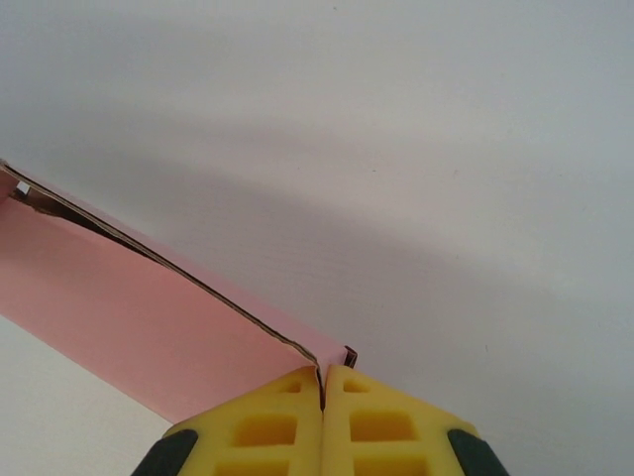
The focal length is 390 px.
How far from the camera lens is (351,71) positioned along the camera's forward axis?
1.018ft

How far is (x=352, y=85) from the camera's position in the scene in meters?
0.303

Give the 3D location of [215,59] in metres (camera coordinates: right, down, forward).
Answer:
(-0.089, -0.153, 0.331)

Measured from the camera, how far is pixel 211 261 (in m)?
0.242

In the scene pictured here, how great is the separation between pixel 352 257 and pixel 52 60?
1.103 ft

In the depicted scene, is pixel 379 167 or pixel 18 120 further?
pixel 18 120

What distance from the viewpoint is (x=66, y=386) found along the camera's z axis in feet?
0.687

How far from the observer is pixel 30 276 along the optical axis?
12.7 centimetres

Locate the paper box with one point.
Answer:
(120,328)

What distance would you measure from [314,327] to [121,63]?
29.4cm

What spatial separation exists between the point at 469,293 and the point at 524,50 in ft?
0.706

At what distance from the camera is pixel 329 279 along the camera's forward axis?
0.756 ft

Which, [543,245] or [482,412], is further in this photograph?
[543,245]

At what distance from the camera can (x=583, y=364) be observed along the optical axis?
0.646ft

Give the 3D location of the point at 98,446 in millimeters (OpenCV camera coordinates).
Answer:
(-111, 105, 193)

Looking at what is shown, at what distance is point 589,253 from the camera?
224 millimetres

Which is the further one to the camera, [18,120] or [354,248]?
[18,120]

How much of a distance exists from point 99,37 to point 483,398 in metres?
0.429
